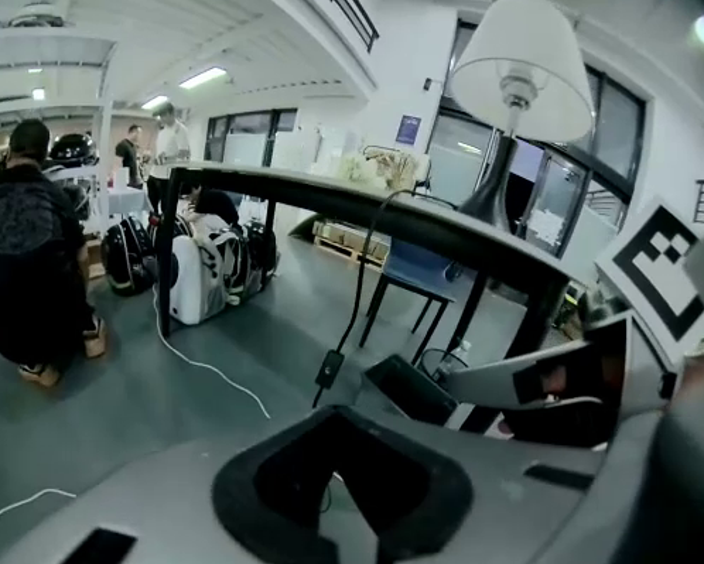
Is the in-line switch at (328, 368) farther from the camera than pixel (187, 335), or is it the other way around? My answer is pixel (187, 335).
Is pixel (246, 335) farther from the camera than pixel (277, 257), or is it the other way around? My answer is pixel (277, 257).
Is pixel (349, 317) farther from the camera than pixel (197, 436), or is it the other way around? My answer is pixel (349, 317).
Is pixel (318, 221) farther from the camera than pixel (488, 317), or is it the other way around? My answer is pixel (318, 221).
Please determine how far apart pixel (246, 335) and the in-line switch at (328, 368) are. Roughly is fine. roughly 795 mm
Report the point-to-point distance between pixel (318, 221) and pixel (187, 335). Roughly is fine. Roughly 2066 mm in a straight line.
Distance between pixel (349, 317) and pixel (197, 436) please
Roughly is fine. roughly 1023 mm
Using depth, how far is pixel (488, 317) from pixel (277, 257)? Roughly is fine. 2206 mm or so.
